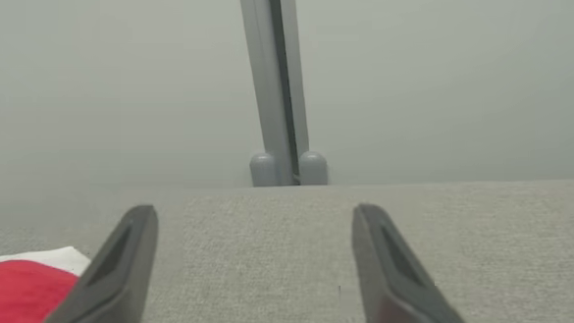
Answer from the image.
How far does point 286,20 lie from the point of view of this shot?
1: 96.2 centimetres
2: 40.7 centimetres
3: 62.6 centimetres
3
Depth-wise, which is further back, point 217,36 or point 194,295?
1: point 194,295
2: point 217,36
2
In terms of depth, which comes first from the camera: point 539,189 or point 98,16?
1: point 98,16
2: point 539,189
2
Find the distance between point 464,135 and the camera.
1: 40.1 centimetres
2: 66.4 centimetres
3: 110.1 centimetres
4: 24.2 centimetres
2
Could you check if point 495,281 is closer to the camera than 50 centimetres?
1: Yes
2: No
1
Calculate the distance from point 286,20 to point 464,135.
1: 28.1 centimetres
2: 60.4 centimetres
1
